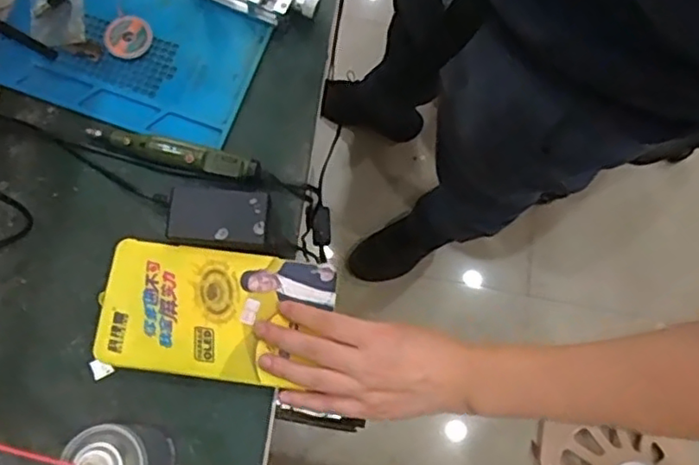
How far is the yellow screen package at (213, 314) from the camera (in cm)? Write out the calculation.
Edge pixels: (107, 279), (334, 307)
Physical size ≈ 19.2 cm
Apparent size = sqrt((334 - 107)^2 + (307 - 279)^2) = 229 px
Focal length ≈ 620 px
Depth = focal length * physical size / apparent size = 620 * 19.2 / 229 = 52.0 cm
